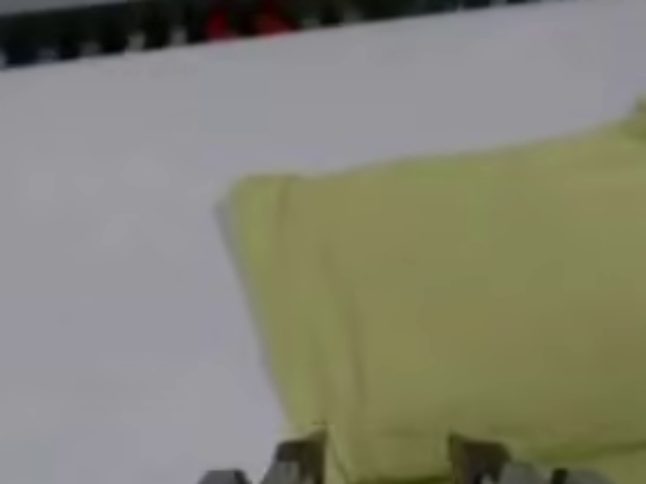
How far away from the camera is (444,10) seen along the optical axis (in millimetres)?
1106

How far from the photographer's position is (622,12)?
667 millimetres

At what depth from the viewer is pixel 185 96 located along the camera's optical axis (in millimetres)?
576

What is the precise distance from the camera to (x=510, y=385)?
321 millimetres

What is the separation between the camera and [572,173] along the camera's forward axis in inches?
18.00

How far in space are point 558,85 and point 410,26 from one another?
0.163m

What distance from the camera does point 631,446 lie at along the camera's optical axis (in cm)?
29.1

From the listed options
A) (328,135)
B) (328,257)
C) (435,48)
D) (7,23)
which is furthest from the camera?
(7,23)

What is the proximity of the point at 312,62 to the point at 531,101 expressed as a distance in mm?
180

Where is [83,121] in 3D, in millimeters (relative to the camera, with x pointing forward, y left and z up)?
(550, 173, 87)

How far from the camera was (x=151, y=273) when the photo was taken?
403mm

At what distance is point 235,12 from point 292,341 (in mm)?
1017

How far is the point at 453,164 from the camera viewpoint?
18.70 inches

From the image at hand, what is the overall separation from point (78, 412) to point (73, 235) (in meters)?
0.140

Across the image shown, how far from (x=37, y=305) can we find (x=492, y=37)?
43.6 cm

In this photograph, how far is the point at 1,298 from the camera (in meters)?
0.395

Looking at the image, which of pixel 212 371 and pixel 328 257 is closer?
pixel 212 371

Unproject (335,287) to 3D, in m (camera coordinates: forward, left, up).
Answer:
(0.382, -0.007, -0.023)

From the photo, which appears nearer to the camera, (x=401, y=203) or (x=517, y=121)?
(x=401, y=203)

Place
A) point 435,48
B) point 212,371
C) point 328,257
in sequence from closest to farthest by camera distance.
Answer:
point 212,371, point 328,257, point 435,48

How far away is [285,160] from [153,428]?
0.225 meters

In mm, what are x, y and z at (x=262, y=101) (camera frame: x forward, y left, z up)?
(562, 44, 104)

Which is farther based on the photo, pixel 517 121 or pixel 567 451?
pixel 517 121
